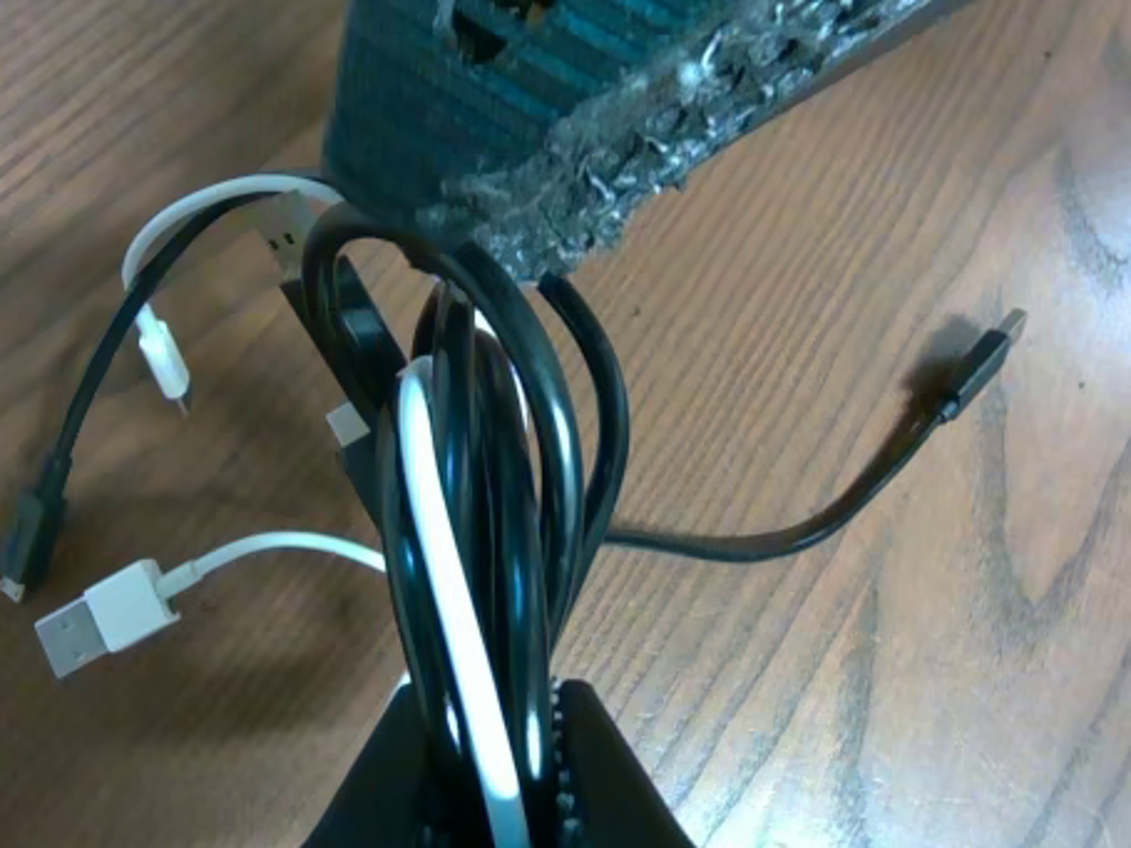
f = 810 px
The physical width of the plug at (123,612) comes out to 0.5 in.
